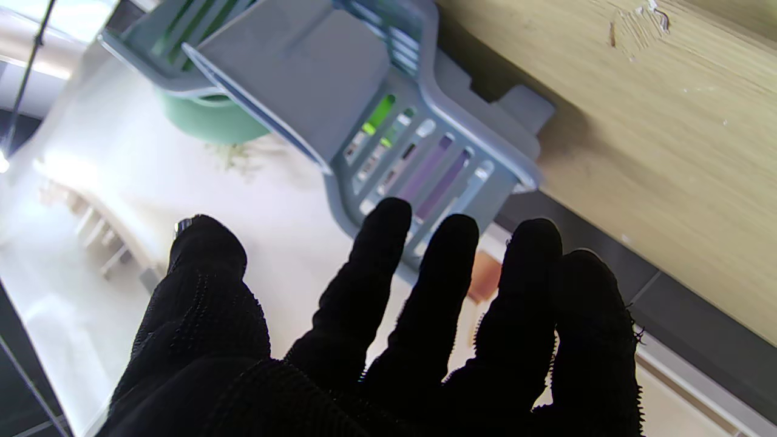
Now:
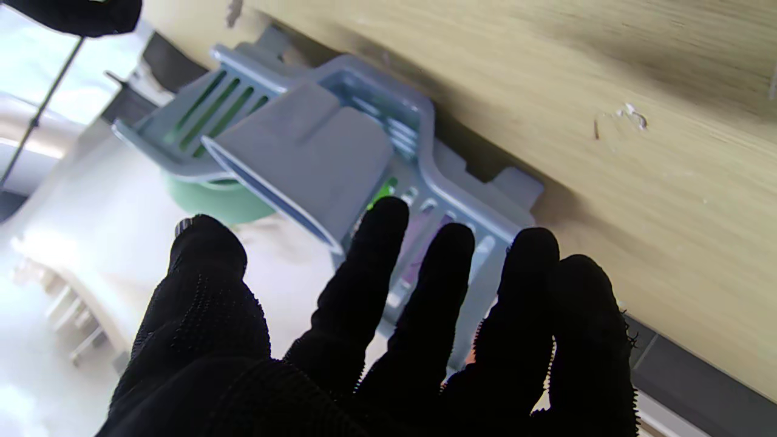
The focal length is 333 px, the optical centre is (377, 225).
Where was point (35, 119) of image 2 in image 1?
[38, 36]
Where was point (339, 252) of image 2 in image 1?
[328, 173]
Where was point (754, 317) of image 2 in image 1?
[759, 254]
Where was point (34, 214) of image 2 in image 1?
[50, 137]
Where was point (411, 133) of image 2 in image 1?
[414, 45]
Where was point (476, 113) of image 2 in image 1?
[484, 17]
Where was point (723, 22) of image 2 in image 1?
out of view
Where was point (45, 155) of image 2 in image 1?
[53, 76]
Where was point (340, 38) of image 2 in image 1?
out of view
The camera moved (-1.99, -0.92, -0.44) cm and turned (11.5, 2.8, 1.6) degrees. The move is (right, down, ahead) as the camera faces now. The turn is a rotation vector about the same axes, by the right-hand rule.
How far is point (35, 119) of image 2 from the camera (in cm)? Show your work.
Match in image 1: (38, 36)
Lens distortion: too large to triangulate
Depth ≈ 139.4 cm
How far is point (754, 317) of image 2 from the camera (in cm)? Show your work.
Match in image 1: (759, 254)
Lens distortion: too large to triangulate
Depth ≈ 28.3 cm
